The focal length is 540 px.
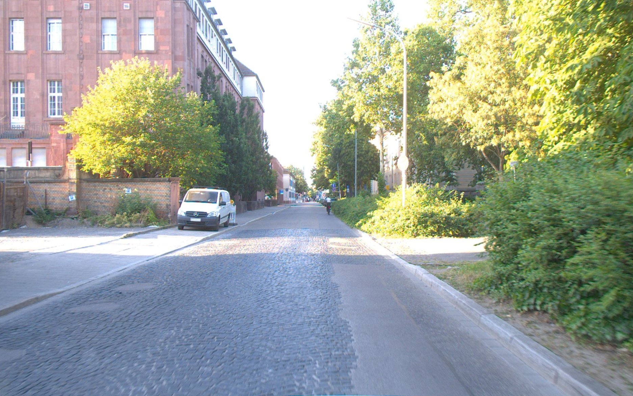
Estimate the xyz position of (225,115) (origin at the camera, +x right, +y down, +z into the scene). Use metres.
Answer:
(-7.13, -6.17, 43.00)

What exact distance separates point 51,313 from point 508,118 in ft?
83.4

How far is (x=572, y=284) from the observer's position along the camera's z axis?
6.14 meters

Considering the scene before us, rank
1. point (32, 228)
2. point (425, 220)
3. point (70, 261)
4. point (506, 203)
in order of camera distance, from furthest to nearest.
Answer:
point (32, 228), point (425, 220), point (70, 261), point (506, 203)

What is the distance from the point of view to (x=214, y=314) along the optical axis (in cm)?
692

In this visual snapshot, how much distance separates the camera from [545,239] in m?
6.52

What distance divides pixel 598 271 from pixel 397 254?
8392 mm

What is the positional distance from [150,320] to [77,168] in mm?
23089

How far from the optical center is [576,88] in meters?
10.5

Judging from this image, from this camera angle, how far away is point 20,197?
87.9 feet

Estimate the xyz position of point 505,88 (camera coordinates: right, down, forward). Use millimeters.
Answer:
(9228, -5072, 26420)

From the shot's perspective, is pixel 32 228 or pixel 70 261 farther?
pixel 32 228

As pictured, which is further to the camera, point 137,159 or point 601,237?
point 137,159

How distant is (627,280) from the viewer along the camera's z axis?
5.12 meters

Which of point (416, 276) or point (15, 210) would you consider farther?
point (15, 210)

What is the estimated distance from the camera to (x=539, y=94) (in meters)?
13.4

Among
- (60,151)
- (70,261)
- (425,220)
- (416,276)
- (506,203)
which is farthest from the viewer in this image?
(60,151)

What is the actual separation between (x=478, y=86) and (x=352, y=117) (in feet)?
47.8

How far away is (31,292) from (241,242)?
10428 millimetres

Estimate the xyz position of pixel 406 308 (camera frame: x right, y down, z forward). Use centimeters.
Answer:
(122, 143, 741)

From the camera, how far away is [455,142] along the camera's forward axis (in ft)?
99.1

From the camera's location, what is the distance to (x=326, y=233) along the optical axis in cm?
2243

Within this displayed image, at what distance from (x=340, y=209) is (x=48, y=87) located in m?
23.4
